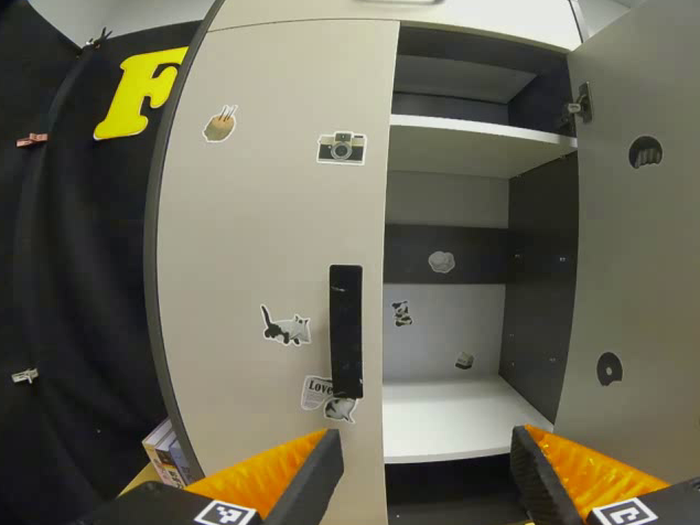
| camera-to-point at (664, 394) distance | 7.7 inches |
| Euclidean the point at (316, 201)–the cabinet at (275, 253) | 2.9 inches |
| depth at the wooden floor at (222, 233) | Wooden floor not visible |
